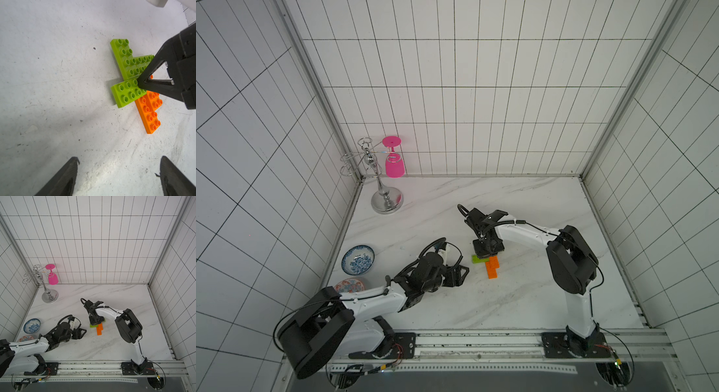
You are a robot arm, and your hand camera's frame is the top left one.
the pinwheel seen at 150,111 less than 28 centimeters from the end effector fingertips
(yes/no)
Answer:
Yes.
